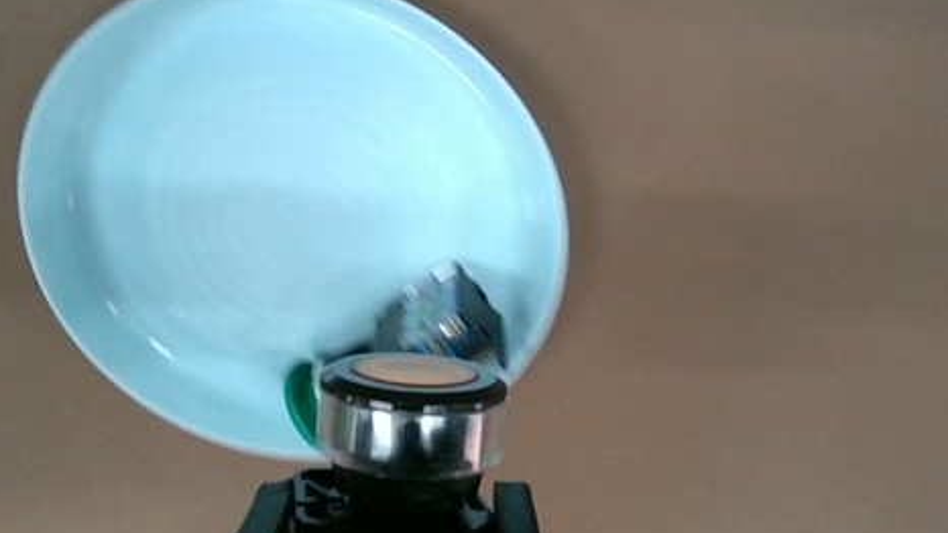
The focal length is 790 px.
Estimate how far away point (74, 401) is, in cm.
32.5
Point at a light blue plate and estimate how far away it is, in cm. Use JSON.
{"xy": [261, 147], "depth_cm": 27.0}
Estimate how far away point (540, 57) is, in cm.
25.7
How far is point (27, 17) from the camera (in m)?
0.256
